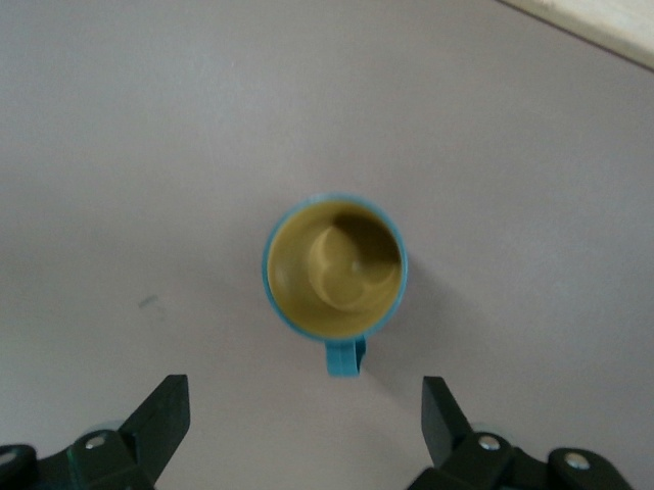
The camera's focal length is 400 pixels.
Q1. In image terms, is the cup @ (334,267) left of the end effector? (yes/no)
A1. no

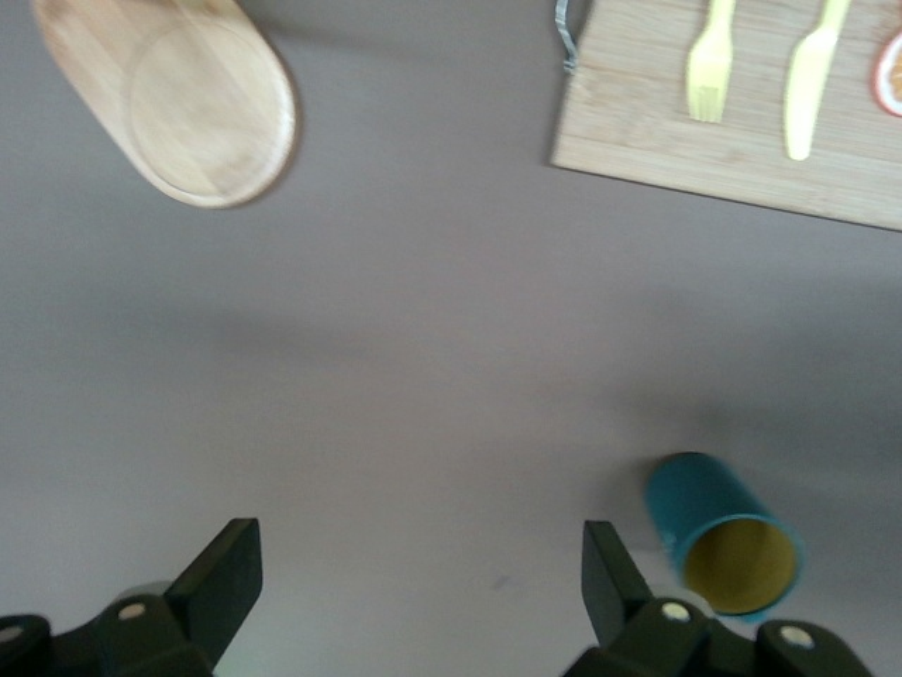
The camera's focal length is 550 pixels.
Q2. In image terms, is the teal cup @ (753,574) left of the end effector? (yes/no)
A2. no

